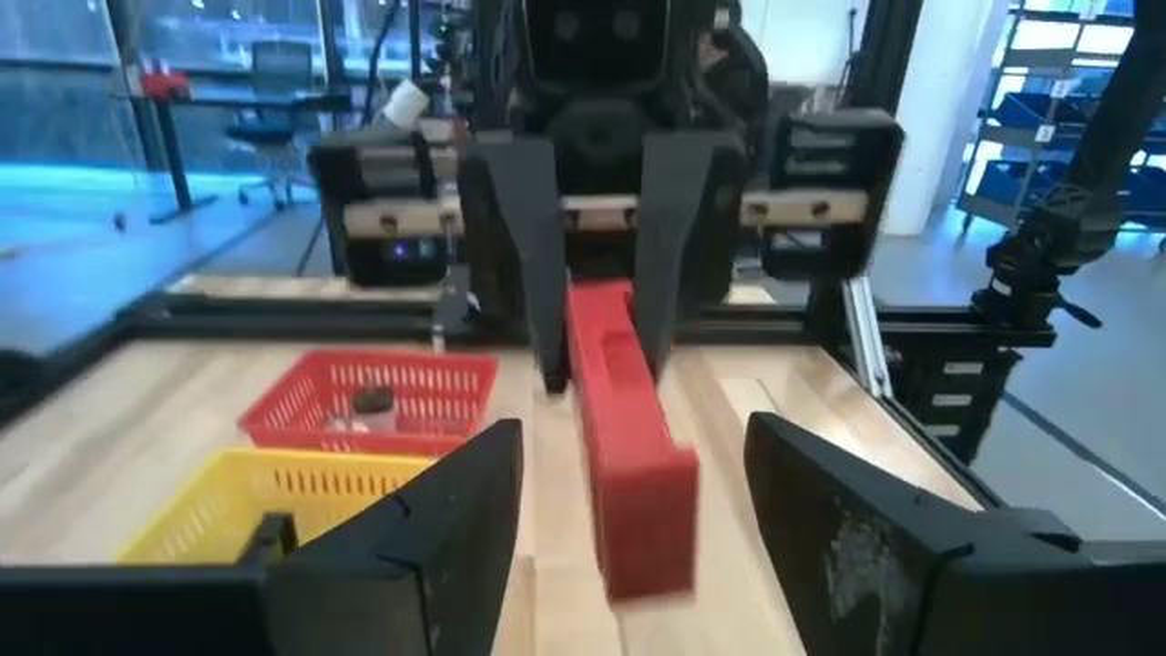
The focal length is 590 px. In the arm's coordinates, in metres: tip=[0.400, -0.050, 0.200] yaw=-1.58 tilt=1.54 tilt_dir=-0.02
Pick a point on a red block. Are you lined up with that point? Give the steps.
Red block: at (642, 471)
Where the gripper would land if it went straight down: (641, 436)
Error right in the image ≈ -0.003 m
Error up in the image ≈ -0.022 m
Image right, in the arm's axes = (cos(yaw), sin(yaw)) = (cos(-1.58), sin(-1.58)) = (-0.009, -1.000)
Image up, in the arm's axes = (-sin(yaw), cos(yaw)) = (1.000, -0.009)
Move = error right * image right + error up * image up = -0.003 * (-0.009, -1.000) + (-0.022) * (1.000, -0.009) = (-0.022, 0.003) m
Goal = tip + move = (0.400, -0.050) + (-0.022, 0.003) = (0.378, -0.047) m
Length of the move = sqrt((-0.022)^2 + 0.003^2) = 0.022 m
Lined up (within 0.02 m)? 0.022 >= 0.02, so no
